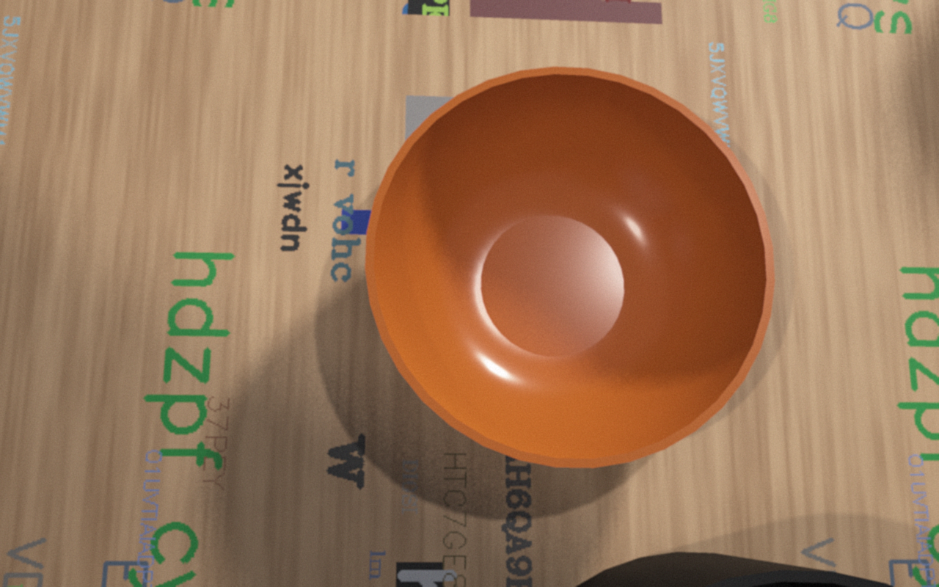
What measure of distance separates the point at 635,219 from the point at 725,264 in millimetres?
42

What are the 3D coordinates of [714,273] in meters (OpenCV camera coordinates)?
(0.092, -0.008, 0.328)

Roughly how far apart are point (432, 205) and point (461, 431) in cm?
9.1

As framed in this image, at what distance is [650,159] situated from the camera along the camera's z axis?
1.103 feet

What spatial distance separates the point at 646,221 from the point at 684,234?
0.016 meters

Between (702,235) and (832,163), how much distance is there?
0.263 feet

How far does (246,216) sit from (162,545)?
0.419ft

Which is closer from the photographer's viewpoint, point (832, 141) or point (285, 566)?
point (285, 566)

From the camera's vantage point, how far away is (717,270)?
0.327 meters

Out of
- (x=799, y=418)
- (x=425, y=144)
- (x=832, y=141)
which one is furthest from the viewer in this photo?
(x=832, y=141)

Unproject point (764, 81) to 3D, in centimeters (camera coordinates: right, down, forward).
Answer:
(12.6, -9.1, 37.3)

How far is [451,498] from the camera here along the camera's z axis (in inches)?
12.91

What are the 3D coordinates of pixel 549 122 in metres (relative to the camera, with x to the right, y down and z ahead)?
(0.031, -0.065, 0.335)

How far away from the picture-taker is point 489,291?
1.120ft

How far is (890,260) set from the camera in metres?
0.360

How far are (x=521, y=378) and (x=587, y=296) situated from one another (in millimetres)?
43

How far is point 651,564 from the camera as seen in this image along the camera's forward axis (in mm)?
302

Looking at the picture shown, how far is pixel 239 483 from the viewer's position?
1.062 ft

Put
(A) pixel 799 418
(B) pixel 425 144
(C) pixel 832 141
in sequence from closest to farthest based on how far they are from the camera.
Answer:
(B) pixel 425 144 → (A) pixel 799 418 → (C) pixel 832 141

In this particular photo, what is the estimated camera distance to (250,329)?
1.102 ft

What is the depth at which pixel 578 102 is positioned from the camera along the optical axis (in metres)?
0.328

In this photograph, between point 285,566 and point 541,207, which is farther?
point 541,207

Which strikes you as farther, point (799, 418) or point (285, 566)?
point (799, 418)
